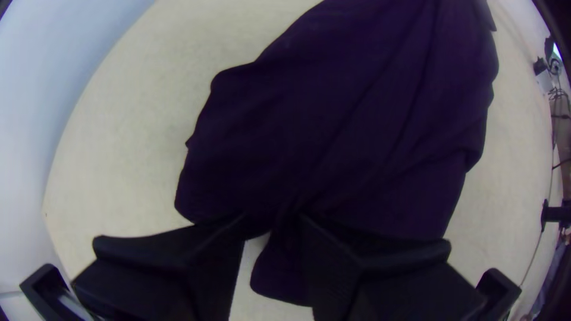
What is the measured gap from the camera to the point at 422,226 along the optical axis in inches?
4.28

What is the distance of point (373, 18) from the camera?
0.12m

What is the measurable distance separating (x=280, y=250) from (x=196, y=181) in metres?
0.07

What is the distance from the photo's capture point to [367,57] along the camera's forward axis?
0.383 feet

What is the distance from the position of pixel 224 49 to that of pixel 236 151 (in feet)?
0.38

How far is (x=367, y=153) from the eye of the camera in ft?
0.37

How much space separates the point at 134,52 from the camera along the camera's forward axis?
0.604ft

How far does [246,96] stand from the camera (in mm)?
116

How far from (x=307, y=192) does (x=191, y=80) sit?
0.14 metres

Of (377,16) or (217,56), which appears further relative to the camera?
(217,56)

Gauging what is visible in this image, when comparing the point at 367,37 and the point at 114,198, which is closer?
the point at 367,37

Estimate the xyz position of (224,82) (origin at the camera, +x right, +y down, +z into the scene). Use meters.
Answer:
(-0.029, -0.051, 0.118)

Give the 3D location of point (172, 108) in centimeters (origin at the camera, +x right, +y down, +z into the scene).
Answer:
(-8.9, -5.0, 16.4)

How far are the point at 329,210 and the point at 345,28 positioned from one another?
13.0 centimetres

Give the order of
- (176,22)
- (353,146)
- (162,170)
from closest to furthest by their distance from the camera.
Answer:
1. (353,146)
2. (162,170)
3. (176,22)

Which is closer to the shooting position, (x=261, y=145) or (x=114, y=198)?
(x=261, y=145)

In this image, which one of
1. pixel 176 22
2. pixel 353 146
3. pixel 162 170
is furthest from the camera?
pixel 176 22

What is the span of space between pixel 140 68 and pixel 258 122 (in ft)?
0.57

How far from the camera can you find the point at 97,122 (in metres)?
0.18

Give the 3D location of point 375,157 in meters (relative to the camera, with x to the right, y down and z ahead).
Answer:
(0.062, -0.004, 0.112)

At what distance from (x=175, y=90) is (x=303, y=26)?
0.12 meters

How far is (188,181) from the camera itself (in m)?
0.12

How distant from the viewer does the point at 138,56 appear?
181mm
